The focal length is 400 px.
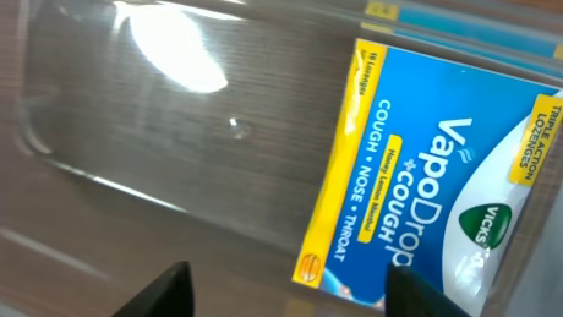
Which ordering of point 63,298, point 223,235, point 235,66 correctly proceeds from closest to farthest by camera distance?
point 235,66
point 223,235
point 63,298

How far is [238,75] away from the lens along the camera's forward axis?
0.669 ft

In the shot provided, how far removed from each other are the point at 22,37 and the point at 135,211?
0.407ft

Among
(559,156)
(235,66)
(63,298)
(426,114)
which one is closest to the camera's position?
(426,114)

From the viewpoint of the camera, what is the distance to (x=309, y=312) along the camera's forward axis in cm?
22.2

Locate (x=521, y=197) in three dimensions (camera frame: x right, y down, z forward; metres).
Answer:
(0.092, 0.015, 0.148)

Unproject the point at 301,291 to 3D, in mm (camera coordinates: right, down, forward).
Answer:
(11, 72, 220)

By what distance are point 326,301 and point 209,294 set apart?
0.226ft

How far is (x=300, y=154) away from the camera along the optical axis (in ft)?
0.668

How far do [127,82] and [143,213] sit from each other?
3.02 inches

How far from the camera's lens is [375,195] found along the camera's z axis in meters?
0.162

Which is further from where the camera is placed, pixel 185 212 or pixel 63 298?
pixel 63 298

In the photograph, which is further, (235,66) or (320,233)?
(235,66)

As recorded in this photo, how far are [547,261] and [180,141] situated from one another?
0.632 feet

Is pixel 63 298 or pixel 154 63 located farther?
pixel 63 298

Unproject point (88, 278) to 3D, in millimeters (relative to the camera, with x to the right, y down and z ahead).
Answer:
(-123, 76, 263)

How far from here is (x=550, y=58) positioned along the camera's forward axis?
162 millimetres

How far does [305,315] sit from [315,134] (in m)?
0.101

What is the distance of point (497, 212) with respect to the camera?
5.94 inches

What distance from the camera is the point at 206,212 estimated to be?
227 millimetres

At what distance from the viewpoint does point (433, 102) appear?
0.148 m

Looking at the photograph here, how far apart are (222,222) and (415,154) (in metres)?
0.117

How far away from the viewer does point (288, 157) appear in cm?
20.6
